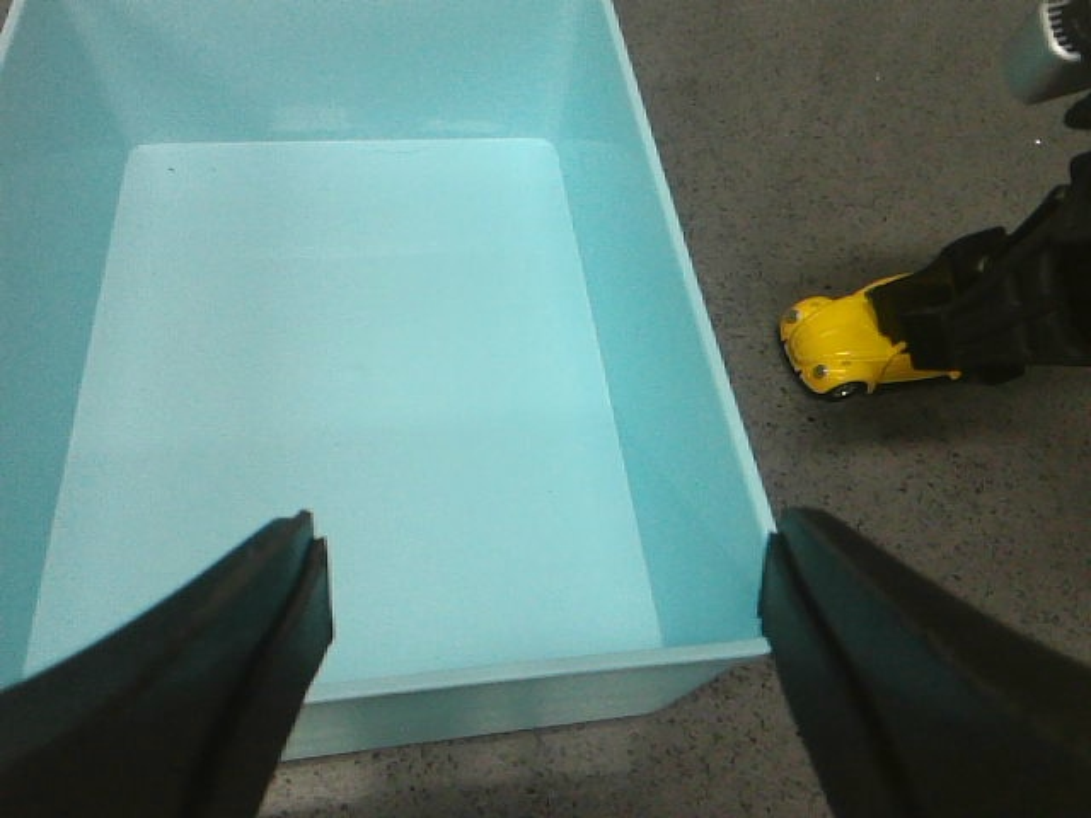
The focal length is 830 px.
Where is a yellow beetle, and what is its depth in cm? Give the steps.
Pixel: (839, 350)
Opposite edges: (854, 293), (877, 384)
Span in the image = √((877 - 854)² + (384 - 293)²) = 94 px
Physical span ≈ 4.1 cm
Distance from the camera = focal length × physical span / span in the image = 830 × 4.1 / 94 = 36.2 cm
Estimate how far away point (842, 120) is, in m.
0.489
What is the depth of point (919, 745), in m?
0.078
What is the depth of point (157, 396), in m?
0.340
